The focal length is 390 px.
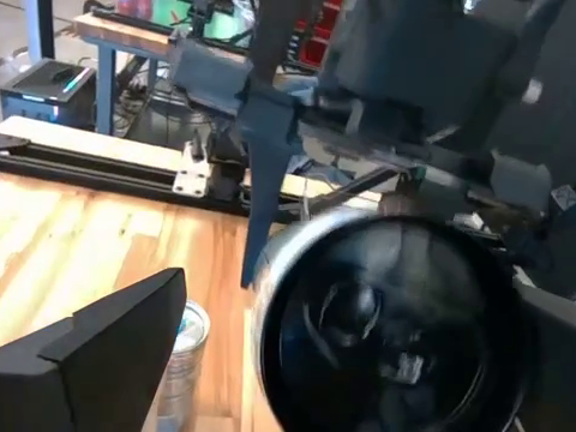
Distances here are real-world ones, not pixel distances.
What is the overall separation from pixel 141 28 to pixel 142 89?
109.5 cm

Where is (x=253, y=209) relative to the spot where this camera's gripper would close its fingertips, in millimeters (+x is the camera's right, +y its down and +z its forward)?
(-28, -23, 74)

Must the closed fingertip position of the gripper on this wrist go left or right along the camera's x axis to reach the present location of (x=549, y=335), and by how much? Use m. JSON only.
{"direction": "right", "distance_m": 0.039}

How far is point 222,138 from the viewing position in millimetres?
587

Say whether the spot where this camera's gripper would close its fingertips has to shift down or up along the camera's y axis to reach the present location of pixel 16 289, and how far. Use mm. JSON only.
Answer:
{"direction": "down", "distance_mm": 62}

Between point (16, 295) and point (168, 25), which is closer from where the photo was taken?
point (16, 295)

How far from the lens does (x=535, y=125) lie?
236.6cm

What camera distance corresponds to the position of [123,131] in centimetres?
212.4

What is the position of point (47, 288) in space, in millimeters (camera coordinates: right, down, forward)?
(-275, 83, 445)

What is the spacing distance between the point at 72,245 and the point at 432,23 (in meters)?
0.518

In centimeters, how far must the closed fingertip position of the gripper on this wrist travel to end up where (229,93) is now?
9.8

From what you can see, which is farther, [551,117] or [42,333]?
[551,117]

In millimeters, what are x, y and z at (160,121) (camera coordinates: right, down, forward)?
(-797, -588, 2438)

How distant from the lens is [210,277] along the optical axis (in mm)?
531

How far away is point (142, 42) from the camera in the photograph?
4.814 feet

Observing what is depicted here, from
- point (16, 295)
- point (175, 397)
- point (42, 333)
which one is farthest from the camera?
point (16, 295)

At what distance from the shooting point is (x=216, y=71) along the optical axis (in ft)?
0.536

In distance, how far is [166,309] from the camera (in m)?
0.093

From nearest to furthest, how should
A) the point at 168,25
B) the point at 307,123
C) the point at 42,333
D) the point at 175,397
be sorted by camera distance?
the point at 42,333 → the point at 307,123 → the point at 175,397 → the point at 168,25

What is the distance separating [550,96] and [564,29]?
15.49 inches

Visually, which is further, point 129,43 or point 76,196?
point 129,43

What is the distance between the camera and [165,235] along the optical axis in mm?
575

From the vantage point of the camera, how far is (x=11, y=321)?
0.402 metres

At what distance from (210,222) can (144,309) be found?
1.822 ft

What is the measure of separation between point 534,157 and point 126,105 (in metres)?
2.514

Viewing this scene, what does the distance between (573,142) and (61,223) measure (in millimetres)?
2552

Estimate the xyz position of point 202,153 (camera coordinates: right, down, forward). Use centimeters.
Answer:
(-16.4, -12.1, 74.9)
